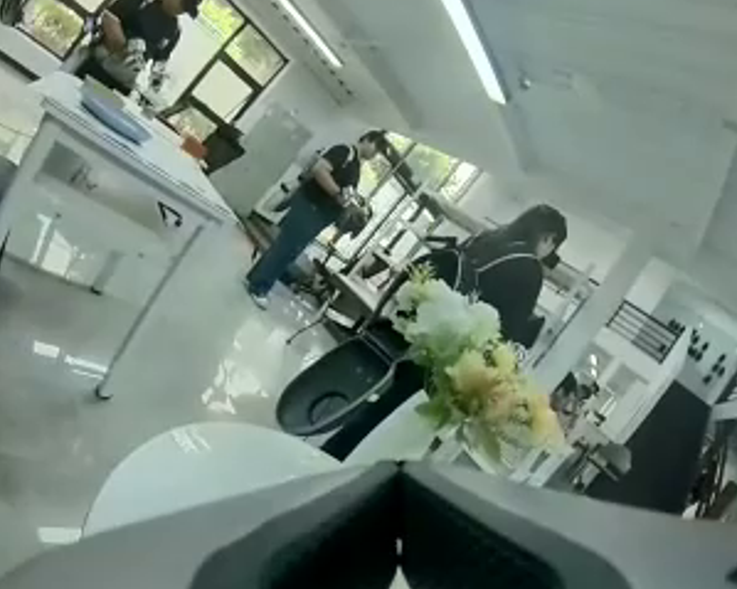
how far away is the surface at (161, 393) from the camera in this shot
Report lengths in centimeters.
141 centimeters
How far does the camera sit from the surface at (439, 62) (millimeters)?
3245 millimeters
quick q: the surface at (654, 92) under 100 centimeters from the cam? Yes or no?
no
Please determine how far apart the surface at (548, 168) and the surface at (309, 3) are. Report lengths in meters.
3.22 meters
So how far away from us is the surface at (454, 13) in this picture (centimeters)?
198 centimeters
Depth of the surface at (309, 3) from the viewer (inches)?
137 inches
